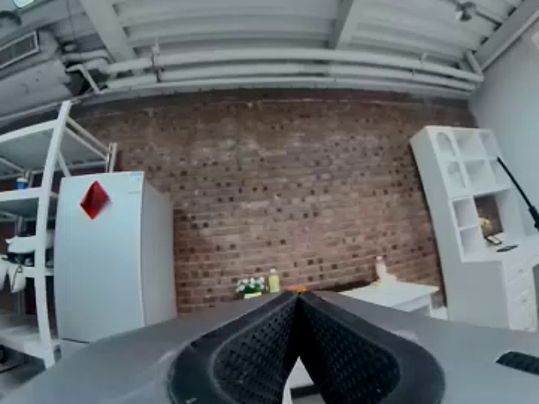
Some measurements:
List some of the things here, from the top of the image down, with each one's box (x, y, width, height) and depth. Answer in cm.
1. white refrigerator: [54, 171, 122, 185]; 84.4 cm
2. potted plant: [236, 277, 28, 21]; 138.4 cm

